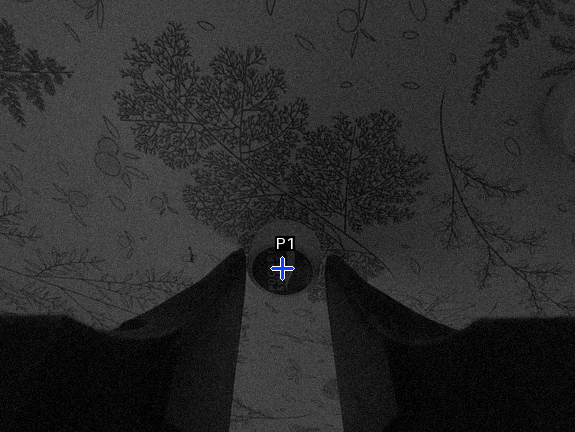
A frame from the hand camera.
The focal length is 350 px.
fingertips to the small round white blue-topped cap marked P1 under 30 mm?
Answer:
yes
